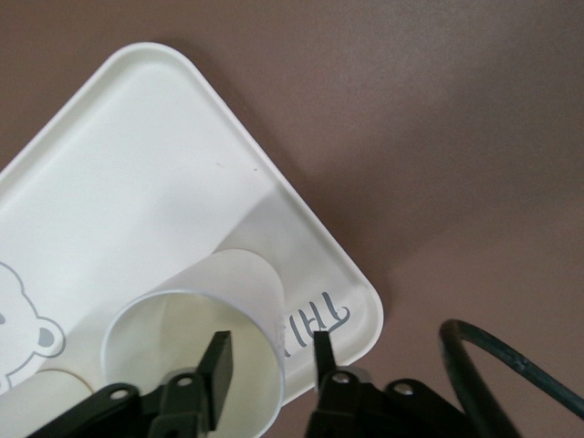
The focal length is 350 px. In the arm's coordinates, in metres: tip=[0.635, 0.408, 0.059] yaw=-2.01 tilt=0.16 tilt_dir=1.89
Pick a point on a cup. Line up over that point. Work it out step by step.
Cup: pixel (232, 292)
Spot straight below the gripper: (286, 295)
Gap right in the image ≈ -0.012 m
Gap up in the image ≈ 0.035 m
Image right, in the arm's axes = (cos(yaw), sin(yaw)) = (cos(-2.01), sin(-2.01)) = (-0.425, -0.905)
Image up, in the arm's axes = (-sin(yaw), cos(yaw)) = (0.905, -0.425)
Move = gap right × image right + gap up × image up = -0.012 × (-0.425, -0.905) + 0.035 × (0.905, -0.425) = (0.037, -0.004) m
Target = tip + move = (0.635, 0.408) + (0.037, -0.004) = (0.672, 0.404) m
Length of the move = √(0.037² + (-0.004)²) = 0.037 m
Lined up before moving (within 0.02 m)? 0.037 ≥ 0.02, so no
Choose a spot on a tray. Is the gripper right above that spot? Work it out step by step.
Tray: pixel (144, 178)
Spot straight below the gripper: (286, 295)
Gap right in the image ≈ -0.084 m
Gap up in the image ≈ 0.073 m
Image right, in the arm's axes = (cos(yaw), sin(yaw)) = (cos(-2.01), sin(-2.01)) = (-0.425, -0.905)
Image up, in the arm's axes = (-sin(yaw), cos(yaw)) = (0.905, -0.425)
Move = gap right × image right + gap up × image up = -0.084 × (-0.425, -0.905) + 0.073 × (0.905, -0.425) = (0.102, 0.045) m
Target = tip + move = (0.635, 0.408) + (0.102, 0.045) = (0.737, 0.453) m
Length of the move = √(0.102² + 0.045²) = 0.111 m
Lined up (within 0.02 m)? 0.111 ≥ 0.02, so no
